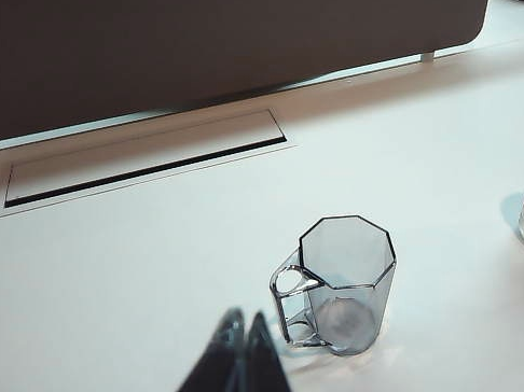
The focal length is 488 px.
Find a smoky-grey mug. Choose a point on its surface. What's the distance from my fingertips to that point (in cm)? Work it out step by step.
Where the fingertips would meet: pixel (247, 330), depth ≈ 9.5 cm
Smoky-grey mug: pixel (345, 289), depth ≈ 37.0 cm
Forward = object depth - fingertip depth = 37.0 - 9.5 = 27.5 cm
Right of the fingertips ≈ 4.7 cm
Down from the fingertips ≈ 7.9 cm
Total distance = √(forward² + right² + down²) = √(27.5² + 4.7² + 7.9²) = 29.0 cm
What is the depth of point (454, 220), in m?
0.56
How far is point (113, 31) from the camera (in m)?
0.65
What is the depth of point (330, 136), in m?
0.71
